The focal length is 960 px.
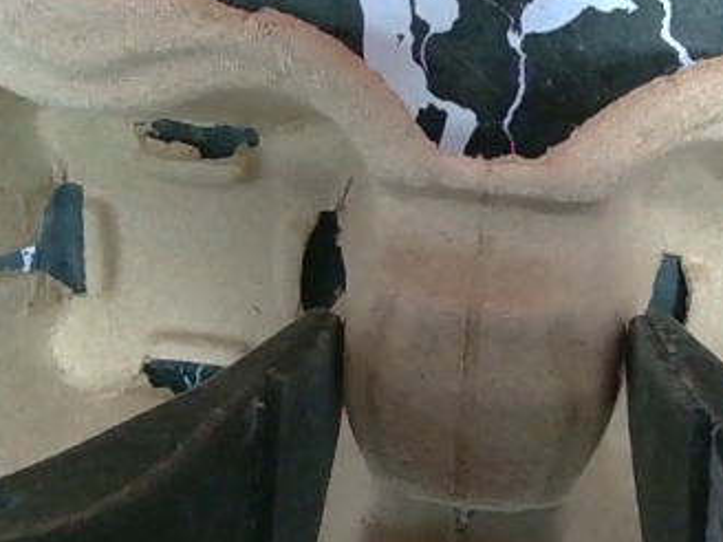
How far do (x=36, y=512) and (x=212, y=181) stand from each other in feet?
0.331

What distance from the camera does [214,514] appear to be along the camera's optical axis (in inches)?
3.55

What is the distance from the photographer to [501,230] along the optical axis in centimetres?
12.9

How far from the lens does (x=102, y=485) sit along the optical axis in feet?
0.283

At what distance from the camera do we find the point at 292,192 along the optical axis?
0.561 feet

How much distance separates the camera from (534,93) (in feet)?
0.525

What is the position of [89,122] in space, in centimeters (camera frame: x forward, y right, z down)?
(17.1, -4.5, -2.5)

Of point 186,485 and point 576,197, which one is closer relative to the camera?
point 186,485

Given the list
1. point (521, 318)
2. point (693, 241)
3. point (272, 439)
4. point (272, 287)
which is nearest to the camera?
point (272, 439)

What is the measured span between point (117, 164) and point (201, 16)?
2.26 inches

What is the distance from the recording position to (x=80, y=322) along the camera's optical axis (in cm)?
18.7

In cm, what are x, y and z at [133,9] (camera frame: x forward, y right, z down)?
(12.6, -2.8, -3.3)

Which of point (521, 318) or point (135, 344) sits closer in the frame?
point (521, 318)

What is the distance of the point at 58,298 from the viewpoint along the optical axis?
18.6 cm

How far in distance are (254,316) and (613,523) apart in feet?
0.244

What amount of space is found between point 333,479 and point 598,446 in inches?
1.62

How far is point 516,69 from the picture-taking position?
159 mm

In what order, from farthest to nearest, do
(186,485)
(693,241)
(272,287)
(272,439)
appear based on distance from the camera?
(272,287)
(693,241)
(272,439)
(186,485)

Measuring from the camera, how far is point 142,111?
5.25 inches

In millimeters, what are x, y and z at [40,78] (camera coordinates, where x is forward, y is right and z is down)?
(131, -41, -25)

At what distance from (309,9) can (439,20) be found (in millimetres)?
22

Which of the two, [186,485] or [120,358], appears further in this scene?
[120,358]

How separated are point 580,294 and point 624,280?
0.43 inches
